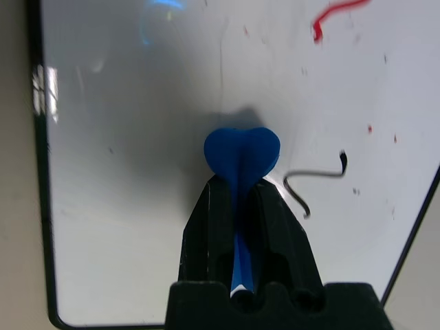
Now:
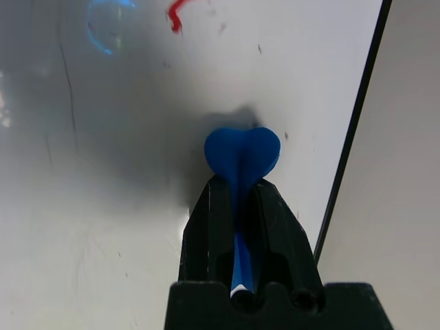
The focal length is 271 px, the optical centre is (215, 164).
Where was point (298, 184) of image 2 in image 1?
[383, 193]
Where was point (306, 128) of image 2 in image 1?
[398, 141]
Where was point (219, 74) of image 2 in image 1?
[330, 90]
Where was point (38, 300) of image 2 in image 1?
[145, 287]
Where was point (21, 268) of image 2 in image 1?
[136, 257]
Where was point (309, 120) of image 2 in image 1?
[402, 134]
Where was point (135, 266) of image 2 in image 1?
hidden
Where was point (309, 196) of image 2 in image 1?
[392, 205]
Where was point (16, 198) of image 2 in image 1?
[141, 194]
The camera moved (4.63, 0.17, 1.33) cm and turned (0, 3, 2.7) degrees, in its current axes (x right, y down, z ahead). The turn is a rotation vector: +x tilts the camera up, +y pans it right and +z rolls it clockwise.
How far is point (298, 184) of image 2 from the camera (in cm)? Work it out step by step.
Same point in image 1: (383, 193)
Lens distortion: small
Without the rotation = (383, 193) rotated by (0, -3, -2.7) degrees = (365, 185)
Parallax in x = 365 - 298 = 67 px
Pixels from centre = 365 - 215 = 150 px
Depth = (focal length × move right - pixels from centre × move ahead) / parallax = (271 × 4.63 - 150 × 1.33) / 67 = (1254.73 - 199.5) / 67 = 1055.23 / 67 = 15.7 cm
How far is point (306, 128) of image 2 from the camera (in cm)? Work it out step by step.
Same point in image 1: (398, 141)
Lens distortion: small
Without the rotation = (398, 141) rotated by (0, -3, -2.7) degrees = (377, 134)
Parallax in x = 377 - 306 = 71 px
Pixels from centre = 377 - 215 = 162 px
Depth = (focal length × move right - pixels from centre × move ahead) / parallax = (271 × 4.63 - 162 × 1.33) / 71 = (1254.73 - 215.46) / 71 = 1039.27 / 71 = 14.6 cm
